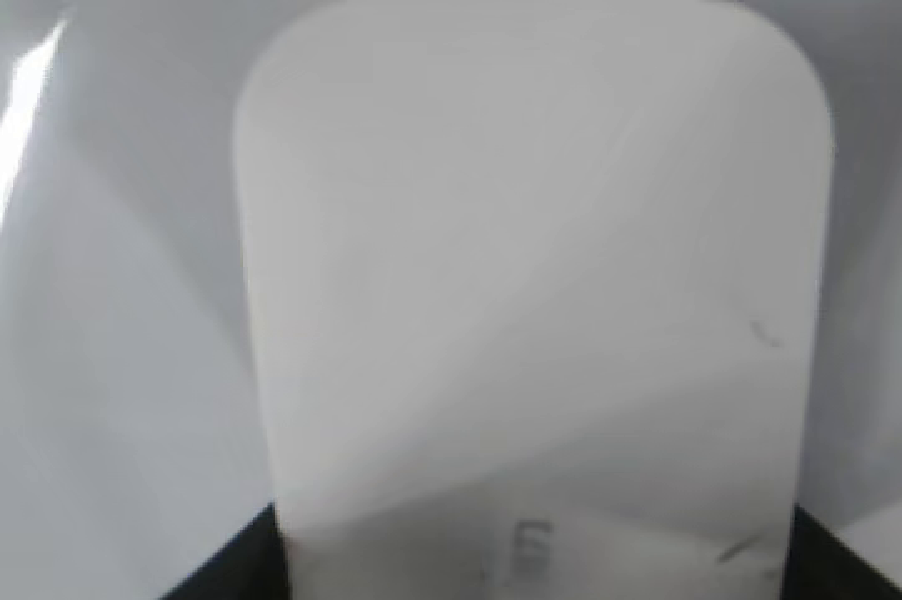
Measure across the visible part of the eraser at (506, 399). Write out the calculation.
Real size: about 6.0 cm
Opposite edges: (260, 399), (806, 399)
Size in the image = 806 - 260 = 546 px
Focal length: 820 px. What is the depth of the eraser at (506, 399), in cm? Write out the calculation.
Distance = focal length * real size / size in the image = 820 * 6.0 / 546 = 9.0 cm
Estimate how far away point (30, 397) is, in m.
0.14
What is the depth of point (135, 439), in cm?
13.8
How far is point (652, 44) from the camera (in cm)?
7.7
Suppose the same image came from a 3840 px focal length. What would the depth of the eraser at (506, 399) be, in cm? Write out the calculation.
Distance = focal length * real size / size in the image = 3840 * 6.0 / 546 = 42.2 cm
